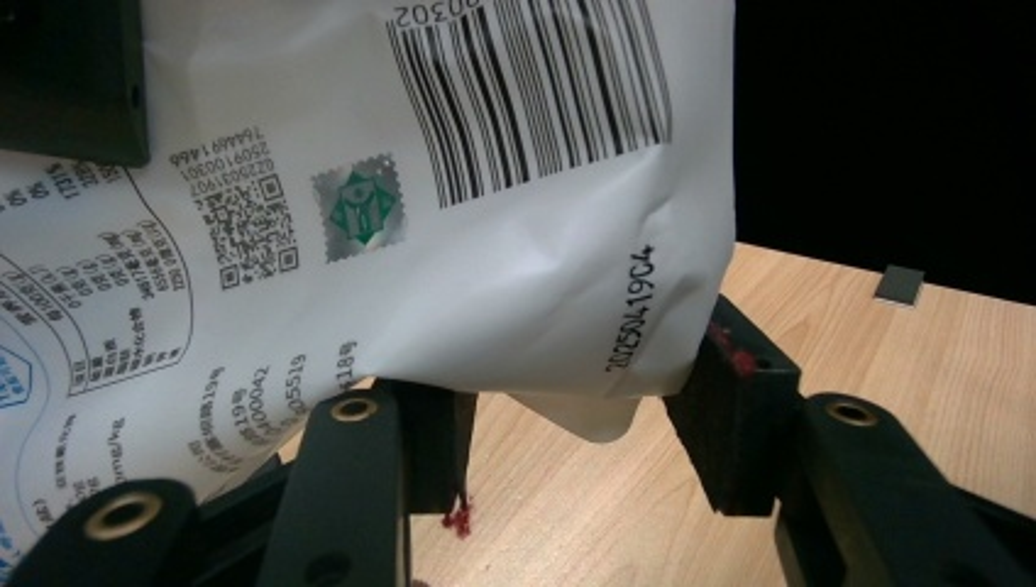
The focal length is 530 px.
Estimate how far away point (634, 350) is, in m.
0.070
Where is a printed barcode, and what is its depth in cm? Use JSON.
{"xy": [533, 77], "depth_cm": 5.9}
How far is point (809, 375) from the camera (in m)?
0.268
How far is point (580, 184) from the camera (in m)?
0.061
